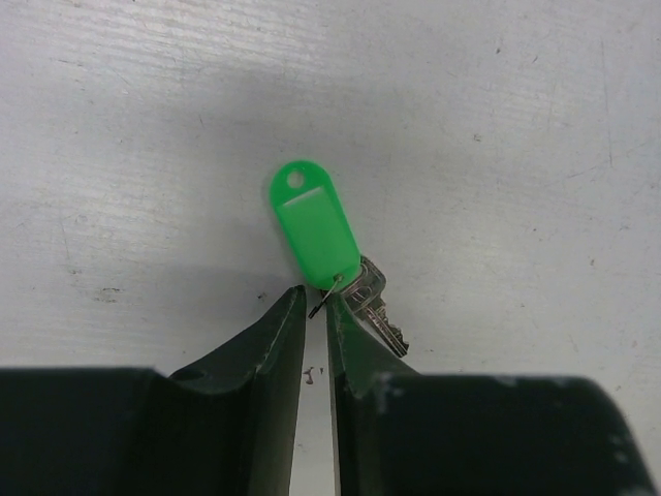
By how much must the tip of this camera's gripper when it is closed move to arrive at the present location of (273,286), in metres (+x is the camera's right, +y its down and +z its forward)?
(-0.016, -0.004, 0.002)

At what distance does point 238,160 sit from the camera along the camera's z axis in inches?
5.23

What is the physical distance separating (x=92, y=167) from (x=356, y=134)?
3.34 inches

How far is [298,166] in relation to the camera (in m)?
0.14

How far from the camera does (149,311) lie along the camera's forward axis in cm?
14.5

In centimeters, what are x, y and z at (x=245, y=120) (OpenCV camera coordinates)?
(-2.6, -4.2, 12.9)

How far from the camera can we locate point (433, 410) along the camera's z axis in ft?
0.10

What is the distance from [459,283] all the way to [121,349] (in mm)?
134

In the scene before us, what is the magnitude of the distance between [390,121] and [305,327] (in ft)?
0.27

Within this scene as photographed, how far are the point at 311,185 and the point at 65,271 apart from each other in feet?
0.28

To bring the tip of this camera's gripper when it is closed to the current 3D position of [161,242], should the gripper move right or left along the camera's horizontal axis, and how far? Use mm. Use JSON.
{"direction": "left", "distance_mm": 52}

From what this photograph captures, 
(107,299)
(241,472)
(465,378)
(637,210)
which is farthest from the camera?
(637,210)

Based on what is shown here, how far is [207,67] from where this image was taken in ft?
0.40

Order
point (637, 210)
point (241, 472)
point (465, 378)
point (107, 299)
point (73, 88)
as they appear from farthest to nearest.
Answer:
point (637, 210) → point (107, 299) → point (73, 88) → point (241, 472) → point (465, 378)

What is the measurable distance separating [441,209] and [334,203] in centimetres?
4.3

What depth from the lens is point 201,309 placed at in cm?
14.9

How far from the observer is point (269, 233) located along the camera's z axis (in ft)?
0.47

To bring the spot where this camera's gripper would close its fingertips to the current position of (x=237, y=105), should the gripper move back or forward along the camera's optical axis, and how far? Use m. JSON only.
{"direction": "back", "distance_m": 0.022}

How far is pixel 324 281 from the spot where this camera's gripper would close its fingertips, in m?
0.008

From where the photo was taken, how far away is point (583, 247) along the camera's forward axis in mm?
174

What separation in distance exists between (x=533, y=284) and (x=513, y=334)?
2.5cm

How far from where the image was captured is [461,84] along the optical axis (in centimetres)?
13.9

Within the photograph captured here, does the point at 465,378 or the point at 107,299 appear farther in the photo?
the point at 107,299

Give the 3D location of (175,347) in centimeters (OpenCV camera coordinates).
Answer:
(-5.8, 3.6, 15.2)

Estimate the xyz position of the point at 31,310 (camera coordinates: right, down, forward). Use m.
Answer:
(-0.101, 0.020, 0.136)

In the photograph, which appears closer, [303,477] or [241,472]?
[241,472]

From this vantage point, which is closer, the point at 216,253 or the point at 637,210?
the point at 216,253
